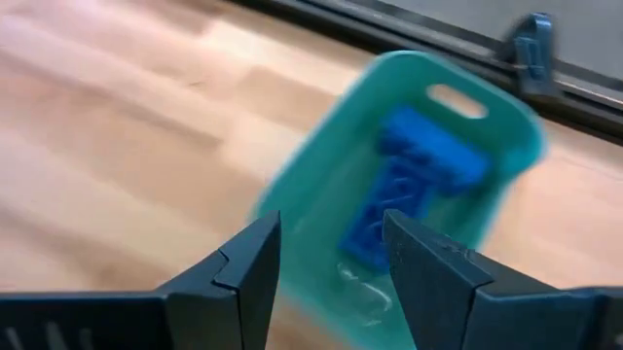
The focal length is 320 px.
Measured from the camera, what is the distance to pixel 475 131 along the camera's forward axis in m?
0.198

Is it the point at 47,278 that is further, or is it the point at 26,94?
the point at 26,94

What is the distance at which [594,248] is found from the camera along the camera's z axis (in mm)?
204

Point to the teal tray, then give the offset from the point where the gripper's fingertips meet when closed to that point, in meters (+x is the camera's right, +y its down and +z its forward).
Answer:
[409, 194], offset (0.049, -0.005, 0.081)

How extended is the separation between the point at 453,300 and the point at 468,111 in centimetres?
17.4

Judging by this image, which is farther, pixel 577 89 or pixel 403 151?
pixel 577 89

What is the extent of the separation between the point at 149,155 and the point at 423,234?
0.203 metres

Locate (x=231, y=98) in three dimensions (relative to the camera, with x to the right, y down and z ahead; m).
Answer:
(-0.061, -0.057, 0.245)

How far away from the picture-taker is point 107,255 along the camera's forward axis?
0.196 m

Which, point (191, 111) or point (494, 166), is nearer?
point (494, 166)

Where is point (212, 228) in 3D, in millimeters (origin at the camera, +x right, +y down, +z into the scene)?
(-63, 36, 204)

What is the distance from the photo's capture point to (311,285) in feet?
0.624

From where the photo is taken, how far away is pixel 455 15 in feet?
0.954

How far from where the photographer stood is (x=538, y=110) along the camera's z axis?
0.812ft

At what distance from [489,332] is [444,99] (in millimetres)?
180

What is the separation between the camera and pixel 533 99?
0.757 ft

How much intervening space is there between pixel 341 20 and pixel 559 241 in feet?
0.745

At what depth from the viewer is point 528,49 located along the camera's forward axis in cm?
23.8
